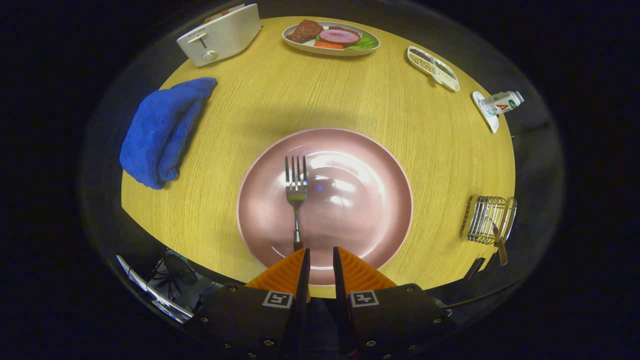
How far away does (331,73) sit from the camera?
201 mm

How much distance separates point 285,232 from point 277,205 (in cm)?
3.7

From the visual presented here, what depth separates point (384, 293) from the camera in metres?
0.064

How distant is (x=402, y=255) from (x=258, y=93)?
0.351 m

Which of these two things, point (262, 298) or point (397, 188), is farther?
point (397, 188)

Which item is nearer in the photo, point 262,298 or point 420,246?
point 262,298

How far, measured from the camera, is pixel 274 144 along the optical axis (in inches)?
6.21

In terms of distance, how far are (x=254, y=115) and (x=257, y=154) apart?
0.217 ft

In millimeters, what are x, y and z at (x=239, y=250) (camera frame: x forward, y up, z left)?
(181, -97, 112)

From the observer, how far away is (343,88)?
0.202 meters

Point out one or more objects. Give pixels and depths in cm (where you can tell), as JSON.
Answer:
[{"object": "bottle", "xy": [501, 103]}, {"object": "table", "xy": [250, 110], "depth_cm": 18.7}, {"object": "toaster", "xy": [220, 35]}, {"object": "plate", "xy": [360, 225], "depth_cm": 19.2}]

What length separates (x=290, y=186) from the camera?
17.9 cm

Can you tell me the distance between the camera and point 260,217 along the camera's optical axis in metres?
0.174

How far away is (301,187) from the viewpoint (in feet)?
0.591

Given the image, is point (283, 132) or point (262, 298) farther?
point (283, 132)

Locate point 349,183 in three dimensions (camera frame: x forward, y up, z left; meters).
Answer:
(0.191, 0.004, -0.030)

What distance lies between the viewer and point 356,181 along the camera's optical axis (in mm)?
192

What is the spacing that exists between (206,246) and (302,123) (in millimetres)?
238
